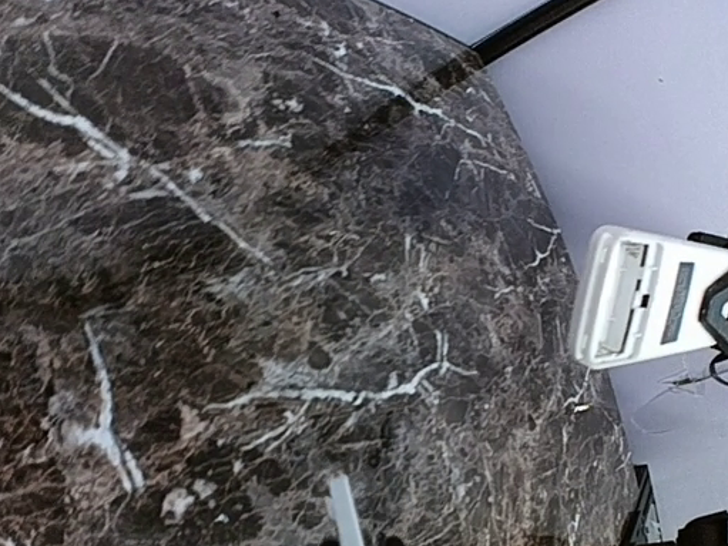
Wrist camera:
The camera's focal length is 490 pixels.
Find the distance between the spot at pixel (289, 341) and the camera. Tell me briefly.
About 9.9in.
Guess how far the spot at pixel (74, 397) is from the lens. Tell me briefly.
Roughly 6.4in.
Is the spot at pixel (137, 512) at less than 4in from the camera?
no
depth of the spot at pixel (197, 523)
Answer in a sentence.
The camera is 7.0in from the spot at pixel (197, 523).
Give me the range from the camera to the spot at pixel (524, 308). Answer in a sentence.
It's roughly 18.7in from the lens.
Determine whether the spot at pixel (512, 207) is located at a distance greater than 53in from the camera.
no
If I'm looking through this camera, how far away is the spot at pixel (80, 442)? Tell me briefly.
Looks like 6.2in.
